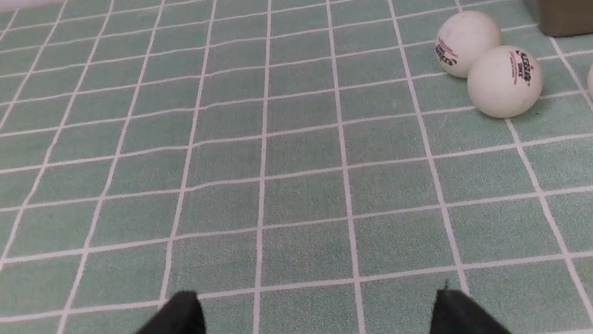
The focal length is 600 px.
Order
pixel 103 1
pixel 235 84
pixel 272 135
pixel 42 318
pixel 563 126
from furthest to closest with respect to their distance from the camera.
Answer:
pixel 103 1 > pixel 235 84 > pixel 272 135 > pixel 563 126 > pixel 42 318

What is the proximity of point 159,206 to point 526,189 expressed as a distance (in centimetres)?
20.0

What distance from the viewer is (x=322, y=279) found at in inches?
11.36

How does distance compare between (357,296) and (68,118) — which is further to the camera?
(68,118)

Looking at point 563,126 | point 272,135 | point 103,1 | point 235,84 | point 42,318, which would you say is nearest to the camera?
point 42,318

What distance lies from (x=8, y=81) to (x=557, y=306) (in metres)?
0.423

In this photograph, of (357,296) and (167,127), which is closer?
(357,296)

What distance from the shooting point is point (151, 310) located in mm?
292

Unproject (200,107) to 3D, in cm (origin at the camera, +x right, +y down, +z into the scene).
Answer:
(-6.6, -4.1, 41.2)

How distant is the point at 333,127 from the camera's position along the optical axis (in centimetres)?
37.3

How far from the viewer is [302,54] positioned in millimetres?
441

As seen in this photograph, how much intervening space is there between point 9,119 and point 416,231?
0.307 metres

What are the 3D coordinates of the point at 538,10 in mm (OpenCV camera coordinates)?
(159, -103, 398)

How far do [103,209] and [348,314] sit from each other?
6.41 inches

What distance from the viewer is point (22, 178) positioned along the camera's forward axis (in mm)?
385

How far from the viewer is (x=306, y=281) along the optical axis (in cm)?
28.9

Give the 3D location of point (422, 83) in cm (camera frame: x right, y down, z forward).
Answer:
(8.2, -5.4, 39.1)

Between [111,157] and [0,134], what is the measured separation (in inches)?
3.85

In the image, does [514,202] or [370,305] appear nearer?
[370,305]

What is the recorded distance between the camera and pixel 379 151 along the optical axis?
349mm

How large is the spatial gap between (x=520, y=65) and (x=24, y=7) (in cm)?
46.1

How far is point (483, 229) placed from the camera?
0.295 m

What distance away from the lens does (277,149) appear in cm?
36.5
